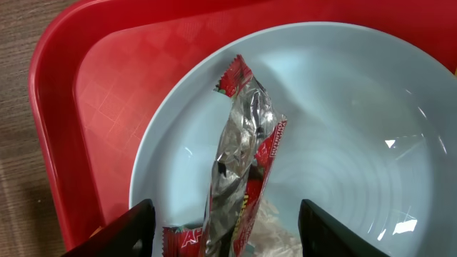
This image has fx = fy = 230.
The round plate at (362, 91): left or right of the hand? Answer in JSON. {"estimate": "right"}
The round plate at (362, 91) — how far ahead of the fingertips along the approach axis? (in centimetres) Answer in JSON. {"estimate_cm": 5.0}
